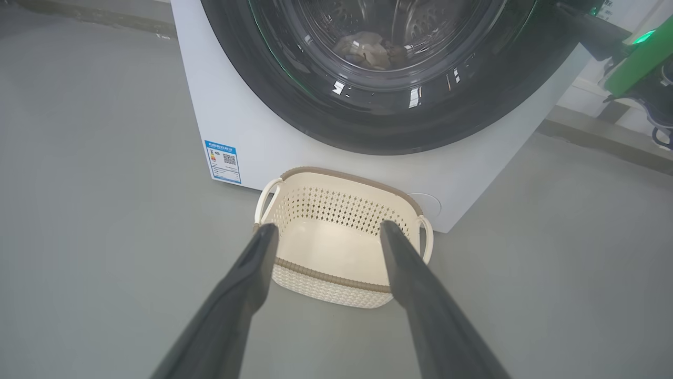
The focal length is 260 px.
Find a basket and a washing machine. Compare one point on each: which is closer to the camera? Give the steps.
Basket: pixel (328, 209), depth ~ 55.7 cm
Washing machine: pixel (398, 92), depth ~ 37.2 cm
Depths: 37.2 < 55.7
Closer to the camera: washing machine
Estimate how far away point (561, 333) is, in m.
0.48
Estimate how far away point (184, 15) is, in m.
0.34
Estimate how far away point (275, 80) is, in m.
0.36
